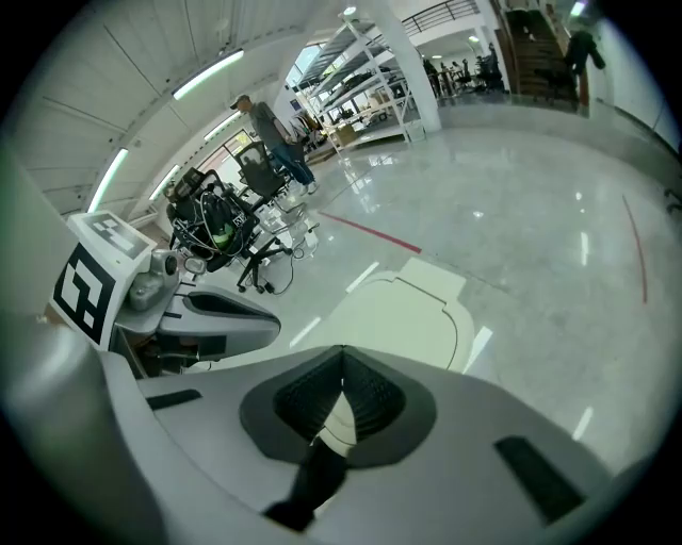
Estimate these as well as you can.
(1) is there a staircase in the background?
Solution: Yes, top right
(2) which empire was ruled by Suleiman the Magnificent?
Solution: The Ottoman Empire
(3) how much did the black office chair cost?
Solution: Can't tell the chair's price from a photo.
(4) depth from camera for the spot near (410, 309)
Use centimetres. Format: JSON
Solution: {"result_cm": 21.9}
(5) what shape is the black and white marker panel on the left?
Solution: It's roughly square, though the lens skews it.
(6) Is the spot at (364, 236) less than 80 cm away from where the picture was taken? Format: JSON
Solution: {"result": false}
